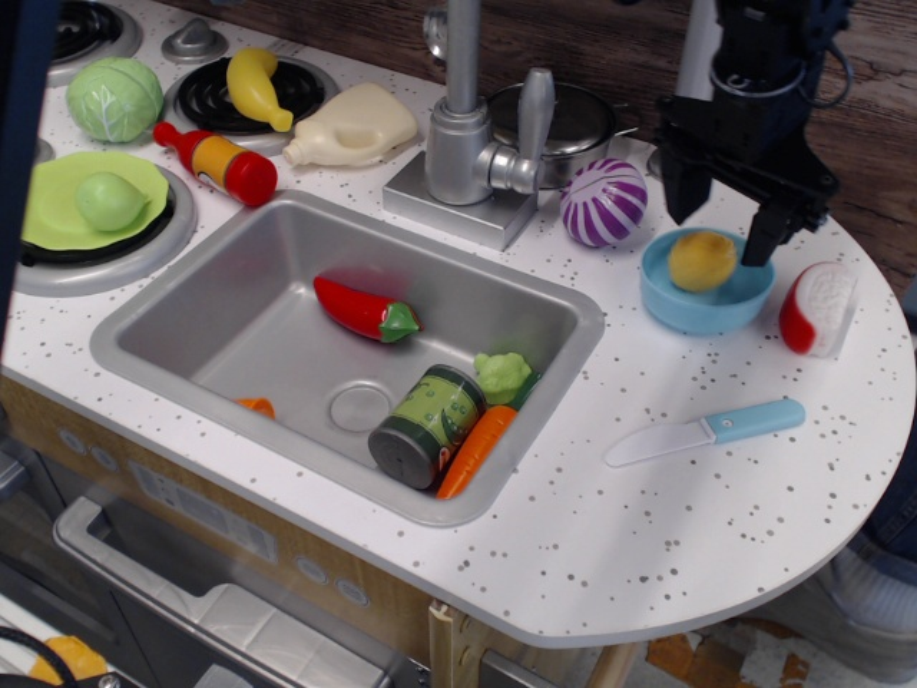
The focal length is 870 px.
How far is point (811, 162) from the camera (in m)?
0.41
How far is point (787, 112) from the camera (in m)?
0.41
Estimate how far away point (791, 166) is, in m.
0.41
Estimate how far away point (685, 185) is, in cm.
46.5
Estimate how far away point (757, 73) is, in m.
0.38
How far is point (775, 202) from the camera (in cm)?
41.8
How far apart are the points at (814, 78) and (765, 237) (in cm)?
7.7
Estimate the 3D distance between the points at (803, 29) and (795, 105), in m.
0.06
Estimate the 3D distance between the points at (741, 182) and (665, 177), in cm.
4.3
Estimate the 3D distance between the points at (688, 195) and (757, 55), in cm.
11.4
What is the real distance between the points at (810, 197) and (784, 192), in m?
0.02
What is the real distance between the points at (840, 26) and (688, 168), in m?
0.10
